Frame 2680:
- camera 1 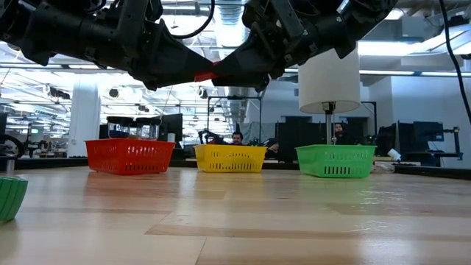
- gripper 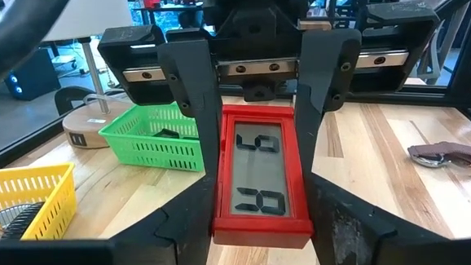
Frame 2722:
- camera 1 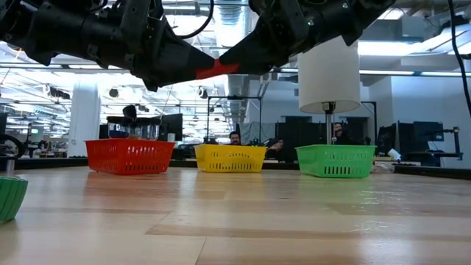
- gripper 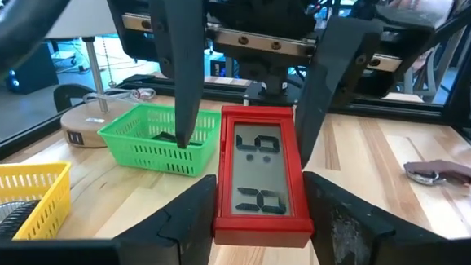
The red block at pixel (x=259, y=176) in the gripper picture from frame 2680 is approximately 3.3 cm in width.
